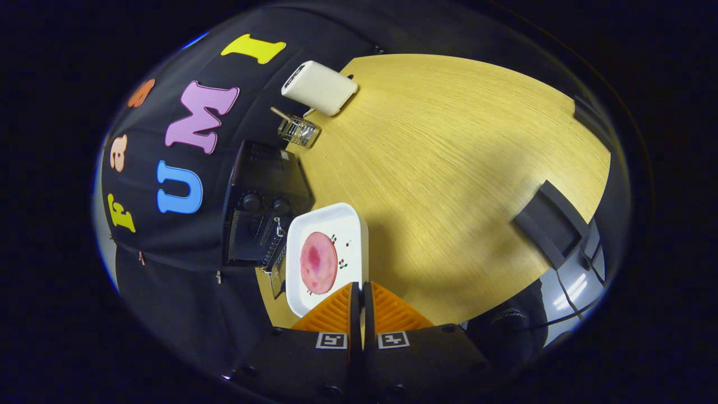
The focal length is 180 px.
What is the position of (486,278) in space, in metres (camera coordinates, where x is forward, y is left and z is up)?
(0.148, -0.129, -0.083)

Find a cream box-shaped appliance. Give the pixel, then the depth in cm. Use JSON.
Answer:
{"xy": [320, 87], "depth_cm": 32.0}

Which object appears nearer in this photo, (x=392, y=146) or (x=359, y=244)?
(x=359, y=244)

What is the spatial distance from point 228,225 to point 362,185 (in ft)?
1.01

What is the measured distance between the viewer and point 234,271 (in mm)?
870

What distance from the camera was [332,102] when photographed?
37.0cm

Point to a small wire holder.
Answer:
(299,132)

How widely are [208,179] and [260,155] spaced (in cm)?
55.5

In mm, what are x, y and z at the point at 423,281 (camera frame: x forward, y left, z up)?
(201, -73, -102)

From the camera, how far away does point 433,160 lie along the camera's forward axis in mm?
221

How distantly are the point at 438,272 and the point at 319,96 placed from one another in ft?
1.50

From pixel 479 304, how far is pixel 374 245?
17.5cm

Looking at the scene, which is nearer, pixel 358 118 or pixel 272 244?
pixel 358 118

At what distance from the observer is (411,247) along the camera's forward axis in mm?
223

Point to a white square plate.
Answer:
(348, 224)

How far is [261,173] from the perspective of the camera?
34.2 centimetres

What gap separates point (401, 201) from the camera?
9.76 inches

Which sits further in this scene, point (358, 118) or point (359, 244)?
point (358, 118)

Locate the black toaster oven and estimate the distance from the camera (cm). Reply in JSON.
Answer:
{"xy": [263, 179], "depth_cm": 33.2}

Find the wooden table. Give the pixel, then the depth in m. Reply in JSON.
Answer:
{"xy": [449, 168], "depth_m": 0.204}

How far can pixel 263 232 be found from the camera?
466 millimetres

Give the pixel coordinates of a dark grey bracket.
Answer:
[547, 221]

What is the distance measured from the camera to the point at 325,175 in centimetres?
40.5
